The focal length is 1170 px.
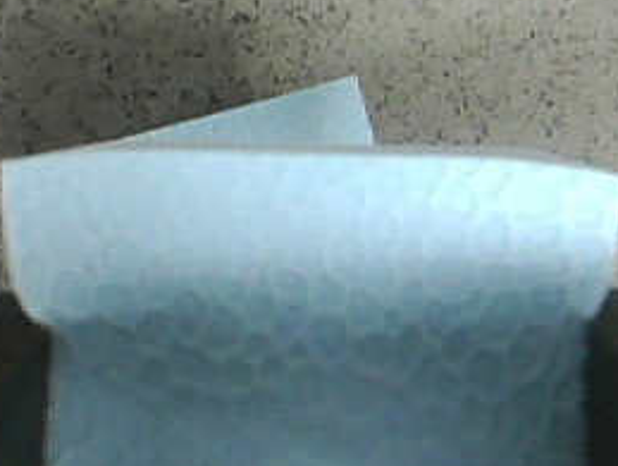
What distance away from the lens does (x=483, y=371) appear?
0.111m

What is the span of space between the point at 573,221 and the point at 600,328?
0.010 metres

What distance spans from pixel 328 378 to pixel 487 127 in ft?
0.662

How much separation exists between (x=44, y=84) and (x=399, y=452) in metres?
0.173

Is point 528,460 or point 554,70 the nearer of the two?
point 528,460

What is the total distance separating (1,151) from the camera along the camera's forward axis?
10.14 inches

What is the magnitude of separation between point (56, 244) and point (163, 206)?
10 mm

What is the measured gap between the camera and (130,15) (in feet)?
0.880

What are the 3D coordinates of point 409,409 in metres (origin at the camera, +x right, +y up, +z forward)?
(0.009, -0.016, 0.111)

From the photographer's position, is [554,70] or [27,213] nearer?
[27,213]

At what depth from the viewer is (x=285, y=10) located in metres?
0.283

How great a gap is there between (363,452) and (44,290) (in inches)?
1.30

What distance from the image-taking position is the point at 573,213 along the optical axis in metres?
0.110

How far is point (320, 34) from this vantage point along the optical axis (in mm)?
286

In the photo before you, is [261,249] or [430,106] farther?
[430,106]

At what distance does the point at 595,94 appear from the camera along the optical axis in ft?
1.035

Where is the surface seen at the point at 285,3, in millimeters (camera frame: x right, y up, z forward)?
(-6, 56, 283)

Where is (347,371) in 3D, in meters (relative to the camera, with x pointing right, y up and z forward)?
(0.004, -0.013, 0.111)

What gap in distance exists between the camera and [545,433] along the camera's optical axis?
11.2 cm

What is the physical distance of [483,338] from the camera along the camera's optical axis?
11.1 cm

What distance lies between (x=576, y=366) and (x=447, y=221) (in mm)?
18
